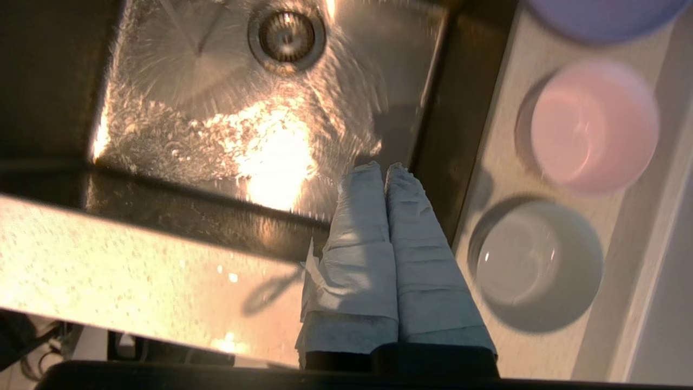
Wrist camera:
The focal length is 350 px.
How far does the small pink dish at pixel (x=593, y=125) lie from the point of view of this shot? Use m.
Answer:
The depth is 0.343 meters.
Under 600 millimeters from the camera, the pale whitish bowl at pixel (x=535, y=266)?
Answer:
Yep.
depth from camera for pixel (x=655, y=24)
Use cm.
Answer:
I'd say 32.3 centimeters.
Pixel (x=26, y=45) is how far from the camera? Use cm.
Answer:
Pixel (x=26, y=45) sits about 37.6 centimeters away.
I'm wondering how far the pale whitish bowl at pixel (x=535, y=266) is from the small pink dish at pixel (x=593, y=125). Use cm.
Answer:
Around 15.3 centimeters, point to point.
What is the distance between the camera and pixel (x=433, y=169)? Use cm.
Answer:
Roughly 46.1 centimeters.
